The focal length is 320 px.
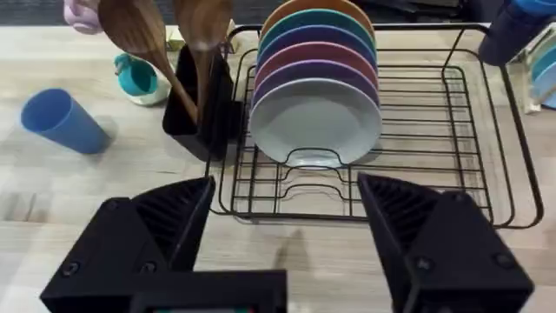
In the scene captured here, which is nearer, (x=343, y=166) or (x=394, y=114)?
(x=343, y=166)

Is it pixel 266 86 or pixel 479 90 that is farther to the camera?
pixel 479 90

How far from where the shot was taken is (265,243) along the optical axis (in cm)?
45.9

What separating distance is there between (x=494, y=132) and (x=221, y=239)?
0.458 meters

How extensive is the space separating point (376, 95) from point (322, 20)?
0.390 feet

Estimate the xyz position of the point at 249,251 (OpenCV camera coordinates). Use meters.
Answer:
(-0.046, 0.143, 0.456)

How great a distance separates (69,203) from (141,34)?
305 mm

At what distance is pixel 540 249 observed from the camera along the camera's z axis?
1.415ft

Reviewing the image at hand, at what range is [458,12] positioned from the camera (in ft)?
4.336

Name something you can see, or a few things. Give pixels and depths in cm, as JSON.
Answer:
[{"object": "black rack", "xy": [417, 165], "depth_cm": 49.2}]

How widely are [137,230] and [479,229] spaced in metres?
0.137

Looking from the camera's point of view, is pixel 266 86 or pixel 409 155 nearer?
pixel 266 86

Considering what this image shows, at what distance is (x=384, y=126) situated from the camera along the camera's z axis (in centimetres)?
52.4

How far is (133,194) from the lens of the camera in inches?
19.84

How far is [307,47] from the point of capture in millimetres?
391

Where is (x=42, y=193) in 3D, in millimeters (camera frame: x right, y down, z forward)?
(-390, 68, 516)

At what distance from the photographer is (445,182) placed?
479 mm

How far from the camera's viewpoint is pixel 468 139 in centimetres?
50.2
